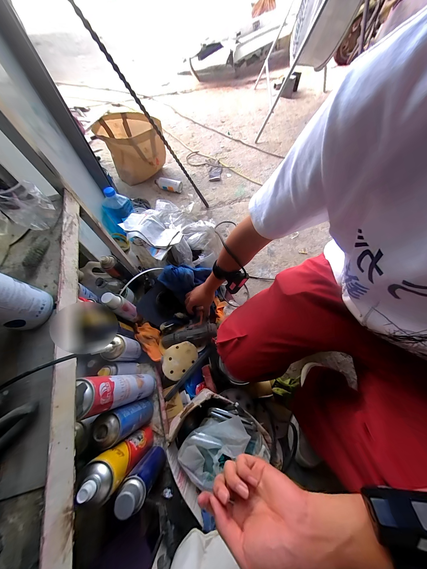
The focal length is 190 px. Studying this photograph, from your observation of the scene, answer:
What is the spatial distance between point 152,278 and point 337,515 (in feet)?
2.241

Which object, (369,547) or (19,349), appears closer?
(369,547)

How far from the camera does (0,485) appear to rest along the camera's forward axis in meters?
0.196

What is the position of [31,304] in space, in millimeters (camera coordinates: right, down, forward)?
(-241, 26, 246)

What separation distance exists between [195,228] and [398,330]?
0.658 meters

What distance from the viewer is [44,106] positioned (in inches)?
22.35

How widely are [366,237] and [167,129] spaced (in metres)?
1.876

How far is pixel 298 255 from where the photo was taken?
35.15 inches

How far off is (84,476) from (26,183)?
51.7cm

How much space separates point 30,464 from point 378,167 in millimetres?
465

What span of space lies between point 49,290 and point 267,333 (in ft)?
1.325

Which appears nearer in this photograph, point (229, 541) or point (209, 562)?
point (229, 541)

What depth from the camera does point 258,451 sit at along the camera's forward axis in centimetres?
42.3

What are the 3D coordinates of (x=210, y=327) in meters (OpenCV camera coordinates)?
(-0.009, 0.148, 0.641)

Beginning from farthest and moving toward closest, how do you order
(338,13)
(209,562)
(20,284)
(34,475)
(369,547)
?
1. (338,13)
2. (209,562)
3. (20,284)
4. (34,475)
5. (369,547)

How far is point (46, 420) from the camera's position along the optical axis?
21.4 centimetres

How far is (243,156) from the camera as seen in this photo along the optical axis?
131.9 cm

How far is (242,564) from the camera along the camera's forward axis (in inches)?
7.35

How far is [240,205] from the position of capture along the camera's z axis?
107.8cm

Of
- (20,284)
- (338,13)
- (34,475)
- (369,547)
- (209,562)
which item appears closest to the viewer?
(369,547)

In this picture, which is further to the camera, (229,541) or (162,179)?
(162,179)

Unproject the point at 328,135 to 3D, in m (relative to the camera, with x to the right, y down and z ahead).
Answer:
(0.110, -0.142, 0.177)

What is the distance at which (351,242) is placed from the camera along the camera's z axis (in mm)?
252
